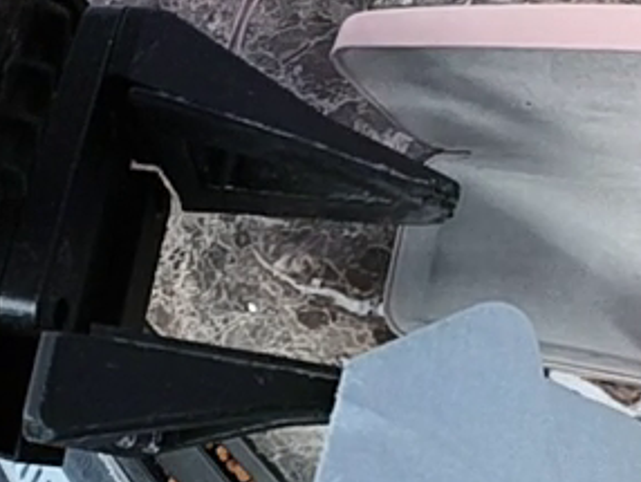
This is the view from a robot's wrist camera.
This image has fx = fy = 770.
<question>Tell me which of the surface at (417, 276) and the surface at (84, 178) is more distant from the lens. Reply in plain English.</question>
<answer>That would be the surface at (417, 276).</answer>
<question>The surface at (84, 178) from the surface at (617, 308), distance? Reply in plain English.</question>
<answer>They're about 17.2cm apart.</answer>
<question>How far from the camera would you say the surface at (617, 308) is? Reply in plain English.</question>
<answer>The surface at (617, 308) sits about 23.5cm away.</answer>
